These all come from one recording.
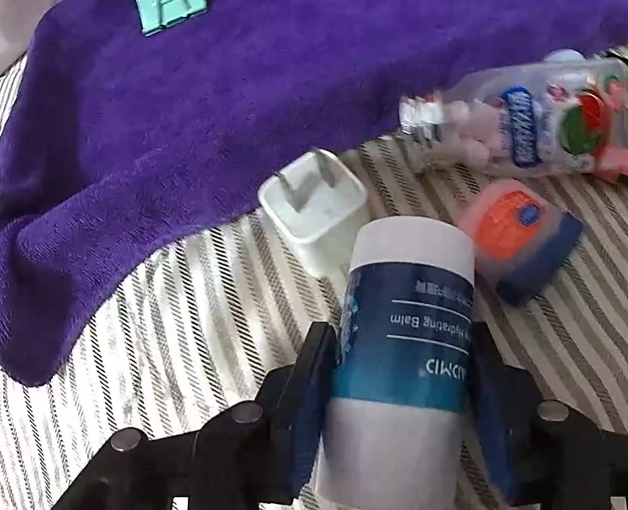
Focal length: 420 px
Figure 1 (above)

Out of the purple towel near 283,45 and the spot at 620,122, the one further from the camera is the purple towel near 283,45.
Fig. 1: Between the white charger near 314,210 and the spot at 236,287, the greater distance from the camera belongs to the spot at 236,287.
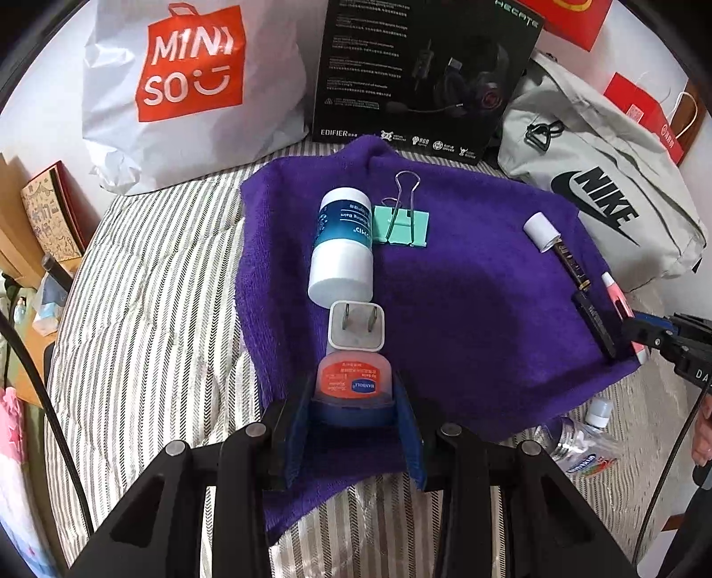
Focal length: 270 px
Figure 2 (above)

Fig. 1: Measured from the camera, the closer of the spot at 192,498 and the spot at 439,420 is the spot at 192,498.
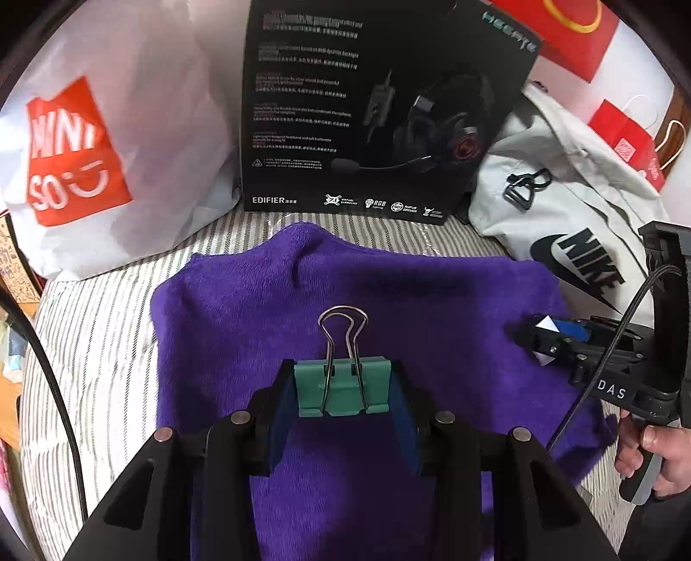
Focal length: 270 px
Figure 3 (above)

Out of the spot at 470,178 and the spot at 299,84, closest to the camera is the spot at 299,84.
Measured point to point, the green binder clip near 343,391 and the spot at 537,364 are 201 mm apart.
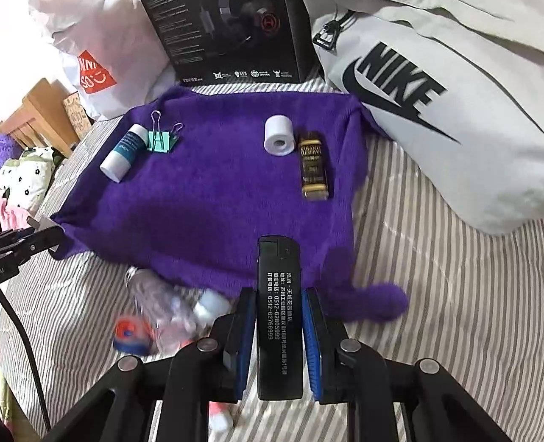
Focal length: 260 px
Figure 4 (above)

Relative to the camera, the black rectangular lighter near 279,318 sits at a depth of 112 mm.
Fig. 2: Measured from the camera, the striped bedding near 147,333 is 146 mm away.
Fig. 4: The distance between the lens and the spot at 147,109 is 320 mm.
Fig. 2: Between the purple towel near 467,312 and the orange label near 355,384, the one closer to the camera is the orange label.
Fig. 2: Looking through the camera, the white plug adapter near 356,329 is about 131 mm away.
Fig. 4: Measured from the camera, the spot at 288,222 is 220 mm away.
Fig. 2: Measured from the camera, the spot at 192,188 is 210 mm away.
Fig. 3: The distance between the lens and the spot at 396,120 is 162 mm.
